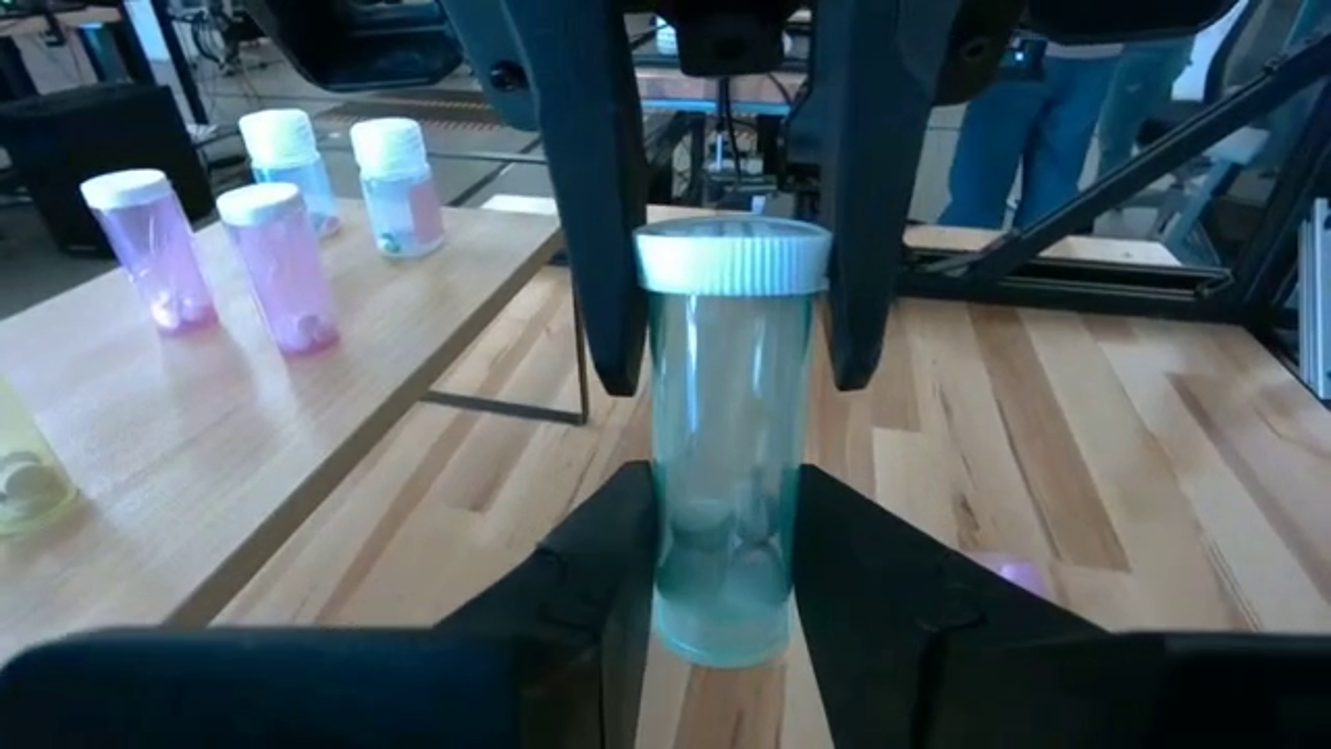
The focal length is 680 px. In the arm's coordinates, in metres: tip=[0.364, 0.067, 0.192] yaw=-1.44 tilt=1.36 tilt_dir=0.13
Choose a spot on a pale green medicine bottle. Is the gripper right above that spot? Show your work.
Pale green medicine bottle: pixel (726, 479)
Where the gripper would land: (732, 497)
Error right in the image: about -0.003 m
Error up in the image: about -0.013 m, ignoring height (the point only appears above the landing spot because of the viewpoint)
Image right, in the arm's axes = (cos(yaw), sin(yaw)) = (cos(-1.44), sin(-1.44)) = (0.130, -0.991)
Image up, in the arm's axes = (-sin(yaw), cos(yaw)) = (0.991, 0.130)
Move = error right * image right + error up * image up = -0.003 * (0.130, -0.991) + (-0.013) * (0.991, 0.130) = (-0.013, 0.001) m
Target = tip + move = (0.364, 0.067) + (-0.013, 0.001) = (0.351, 0.068) m
Length of the move = sqrt((-0.013)^2 + 0.001^2) = 0.013 m
Lined up (within 0.02 m)? 0.013 < 0.02, so yes
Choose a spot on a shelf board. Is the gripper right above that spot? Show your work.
Shelf board: pixel (312, 396)
Where the gripper would land: (732, 497)
Error right in the image: about -0.139 m
Error up in the image: about 0.116 m
Image right, in the arm's axes = (cos(yaw), sin(yaw)) = (cos(-1.44), sin(-1.44)) = (0.130, -0.991)
Image up, in the arm's axes = (-sin(yaw), cos(yaw)) = (0.991, 0.130)
Move = error right * image right + error up * image up = -0.139 * (0.130, -0.991) + 0.116 * (0.991, 0.130) = (0.097, 0.153) m
Target = tip + move = (0.364, 0.067) + (0.097, 0.153) = (0.461, 0.220) m
Length of the move = sqrt(0.097^2 + 0.153^2) = 0.181 m
Lined up (within 0.02 m)? 0.181 >= 0.02, so no
